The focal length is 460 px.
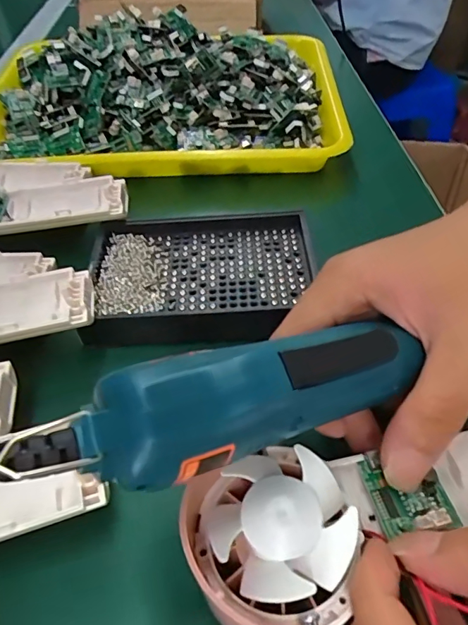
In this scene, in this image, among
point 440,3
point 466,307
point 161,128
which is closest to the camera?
point 466,307

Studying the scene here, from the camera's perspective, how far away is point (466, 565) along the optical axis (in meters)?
0.135

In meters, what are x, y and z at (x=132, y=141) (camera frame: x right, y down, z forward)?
(-0.083, -0.141, 0.378)

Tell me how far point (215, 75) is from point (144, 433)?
369mm

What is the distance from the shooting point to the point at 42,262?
0.282 metres

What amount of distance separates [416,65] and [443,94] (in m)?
0.131

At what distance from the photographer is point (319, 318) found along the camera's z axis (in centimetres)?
18.5

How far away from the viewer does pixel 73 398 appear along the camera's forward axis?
0.244 metres

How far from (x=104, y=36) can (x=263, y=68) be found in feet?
0.465

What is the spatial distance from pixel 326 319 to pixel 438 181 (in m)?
0.898

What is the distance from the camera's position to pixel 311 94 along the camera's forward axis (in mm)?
398

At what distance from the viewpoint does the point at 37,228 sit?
0.299 meters

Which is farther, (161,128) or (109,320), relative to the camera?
(161,128)

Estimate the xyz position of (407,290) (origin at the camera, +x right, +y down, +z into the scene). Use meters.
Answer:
(0.067, -0.009, 0.177)

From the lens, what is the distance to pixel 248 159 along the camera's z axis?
354 mm

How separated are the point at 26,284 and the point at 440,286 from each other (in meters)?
0.208

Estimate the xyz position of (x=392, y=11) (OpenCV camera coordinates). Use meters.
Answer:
(0.303, -0.575, 0.880)

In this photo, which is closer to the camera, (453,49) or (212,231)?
(212,231)

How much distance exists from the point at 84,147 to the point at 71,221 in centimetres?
10.4

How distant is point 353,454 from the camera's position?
0.181 m

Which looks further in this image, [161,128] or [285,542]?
[161,128]

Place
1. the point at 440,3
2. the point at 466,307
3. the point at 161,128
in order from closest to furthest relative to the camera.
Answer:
the point at 466,307, the point at 161,128, the point at 440,3

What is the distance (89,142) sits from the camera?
0.384 meters
